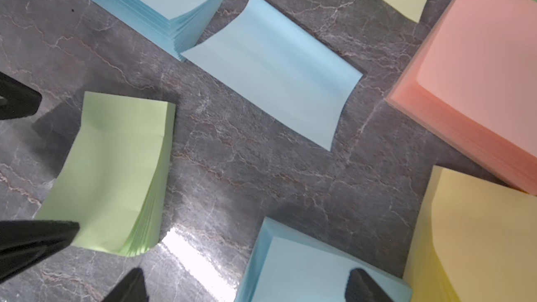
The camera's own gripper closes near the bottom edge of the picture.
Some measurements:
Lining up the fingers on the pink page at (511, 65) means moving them 13cm to the right and 5cm up.
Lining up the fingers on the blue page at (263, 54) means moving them 1cm to the right and 5cm up.
